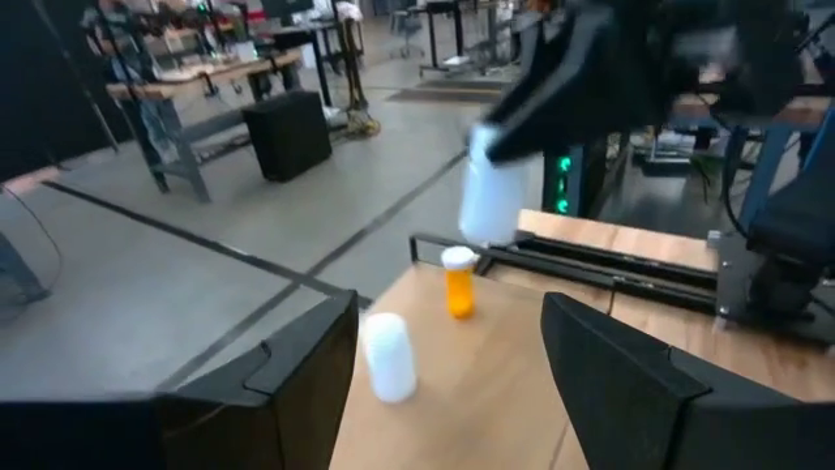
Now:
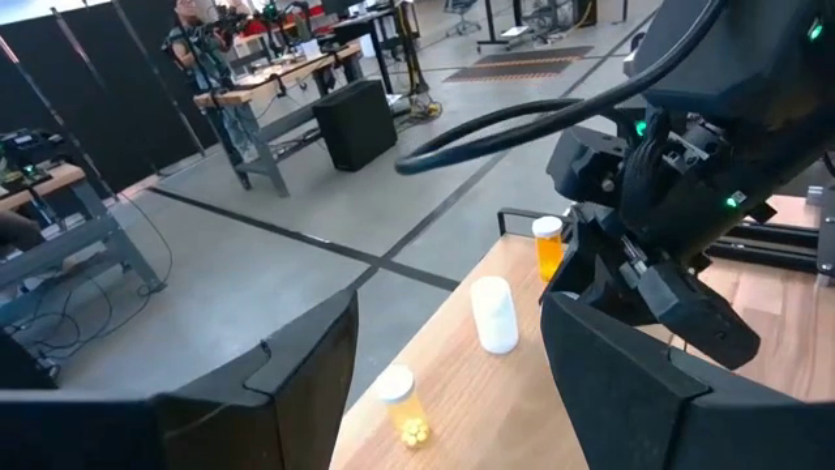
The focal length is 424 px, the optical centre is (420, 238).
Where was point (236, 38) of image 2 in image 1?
[168, 31]
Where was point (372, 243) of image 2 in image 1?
[296, 258]
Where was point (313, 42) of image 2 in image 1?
[249, 45]
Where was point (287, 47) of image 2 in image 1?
[221, 46]
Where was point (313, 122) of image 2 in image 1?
[243, 127]
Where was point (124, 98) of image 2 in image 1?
[20, 78]
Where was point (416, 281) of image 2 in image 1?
hidden
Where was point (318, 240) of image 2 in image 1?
[238, 252]
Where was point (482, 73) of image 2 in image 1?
[422, 97]
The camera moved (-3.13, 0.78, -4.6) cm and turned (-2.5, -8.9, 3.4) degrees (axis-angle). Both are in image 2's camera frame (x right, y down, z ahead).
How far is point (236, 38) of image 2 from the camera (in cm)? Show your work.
Match in image 1: (168, 31)
Lens distortion: small
Corrected for the turn = (168, 31) rotated by (2.5, 8.9, -3.4) degrees = (235, 37)
Parallax in x = 235 - 236 = -1 px, too small to triangulate
Depth ≈ 359.6 cm
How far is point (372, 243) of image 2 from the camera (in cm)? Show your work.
Match in image 1: (296, 258)
Lens distortion: small
Corrected for the turn = (296, 258) rotated by (2.5, 8.9, -3.4) degrees = (366, 244)
Parallax in x = 366 - 372 = -6 px, too small to triangulate
Depth ≈ 247.9 cm
